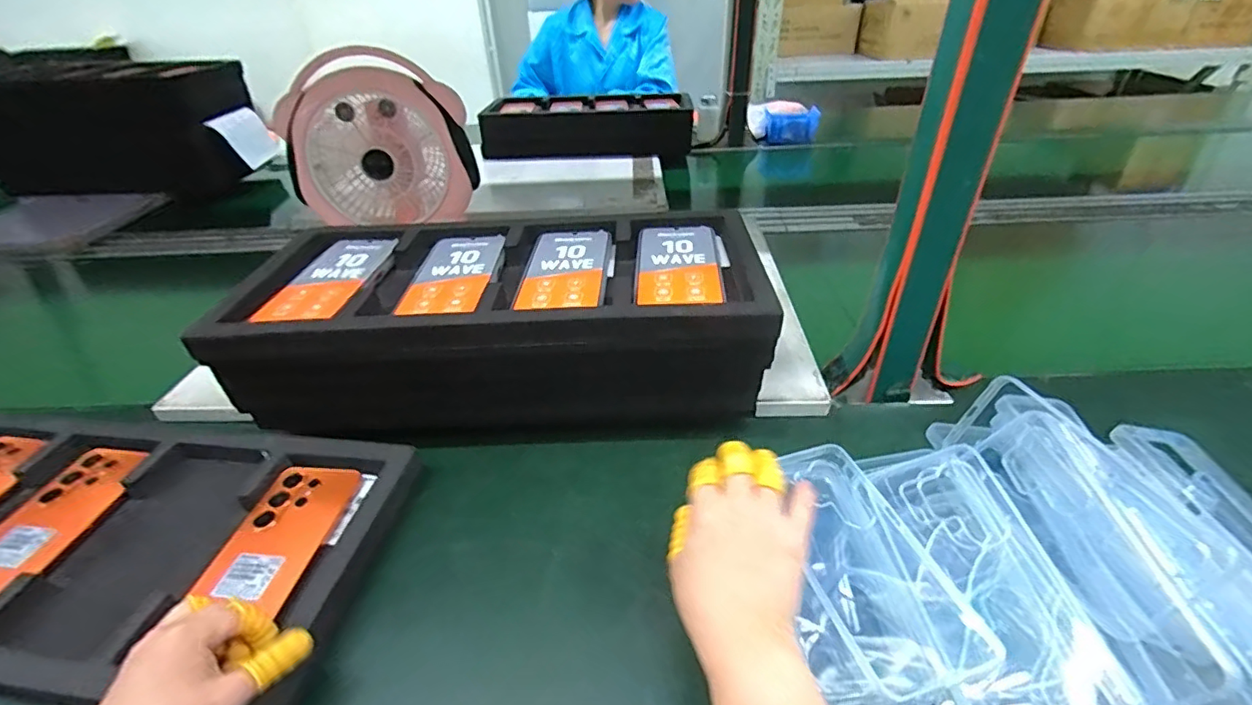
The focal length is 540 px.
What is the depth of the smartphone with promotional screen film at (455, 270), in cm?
53.2
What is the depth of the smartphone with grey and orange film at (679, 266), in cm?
52.8
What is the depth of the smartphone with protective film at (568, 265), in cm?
53.2
